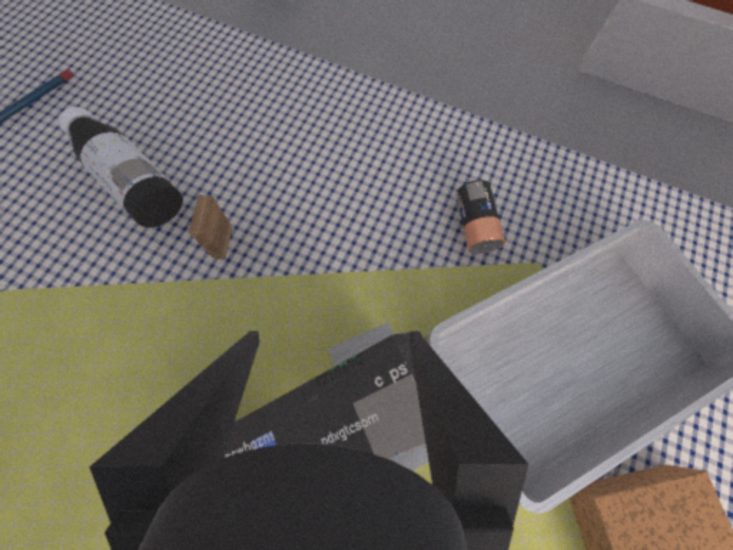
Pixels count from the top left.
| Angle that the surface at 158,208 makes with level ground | 90 deg |
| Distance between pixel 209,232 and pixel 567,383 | 32 cm |
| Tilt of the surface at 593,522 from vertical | 0 deg |
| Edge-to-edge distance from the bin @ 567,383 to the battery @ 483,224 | 4 cm |
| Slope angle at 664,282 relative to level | 90 deg |
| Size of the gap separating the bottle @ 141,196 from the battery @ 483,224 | 26 cm |
